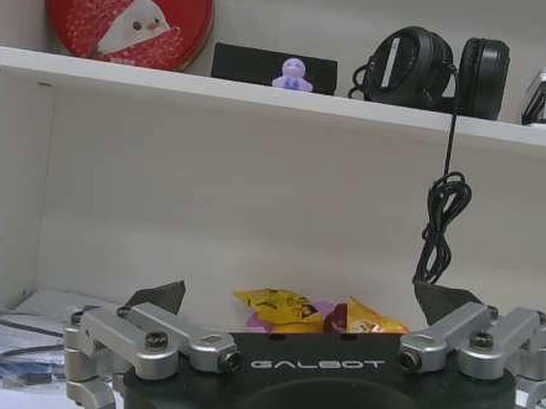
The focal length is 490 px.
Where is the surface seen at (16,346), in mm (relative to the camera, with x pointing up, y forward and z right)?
(-148, 511, -266)

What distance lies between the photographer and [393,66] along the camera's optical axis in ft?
1.766

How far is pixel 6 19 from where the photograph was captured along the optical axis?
1.779ft

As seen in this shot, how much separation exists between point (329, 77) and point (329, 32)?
10.8cm

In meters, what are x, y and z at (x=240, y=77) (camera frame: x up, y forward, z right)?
(0.165, 0.624, -0.043)

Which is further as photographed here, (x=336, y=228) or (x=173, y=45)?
(x=336, y=228)

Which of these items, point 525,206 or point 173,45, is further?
point 525,206

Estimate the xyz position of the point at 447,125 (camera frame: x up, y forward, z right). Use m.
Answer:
(0.082, 0.500, 0.182)

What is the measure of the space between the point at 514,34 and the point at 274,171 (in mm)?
426

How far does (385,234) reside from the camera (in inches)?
29.72

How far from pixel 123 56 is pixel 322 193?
0.344 m

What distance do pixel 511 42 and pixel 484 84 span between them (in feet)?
0.901

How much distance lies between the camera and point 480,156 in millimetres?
748

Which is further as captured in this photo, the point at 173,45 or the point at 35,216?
the point at 35,216

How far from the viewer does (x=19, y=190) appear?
2.115ft

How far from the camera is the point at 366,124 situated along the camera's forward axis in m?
0.569

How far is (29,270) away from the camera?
716 mm

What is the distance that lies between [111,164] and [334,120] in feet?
1.151

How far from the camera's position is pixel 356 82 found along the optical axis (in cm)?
66.5

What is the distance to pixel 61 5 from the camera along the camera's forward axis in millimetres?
624

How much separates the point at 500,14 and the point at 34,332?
0.767 m
